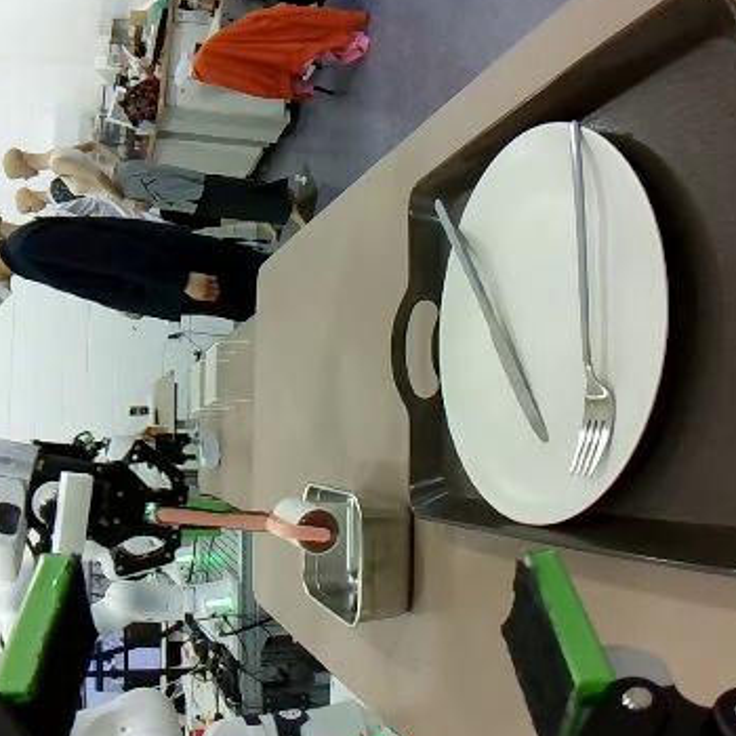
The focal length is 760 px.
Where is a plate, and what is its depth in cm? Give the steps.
Position in the image: (516, 223)
Edge pixels: (535, 524), (569, 145)
Span in the image = √((569 − 535)² + (524 − 145)²) = 381 px
Physical span ≈ 24.3 cm
Depth = focal length × physical span / span in the image = 760 × 24.3 / 381 = 48.5 cm
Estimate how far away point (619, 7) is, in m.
0.426
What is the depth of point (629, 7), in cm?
41.6
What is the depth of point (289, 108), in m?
4.331
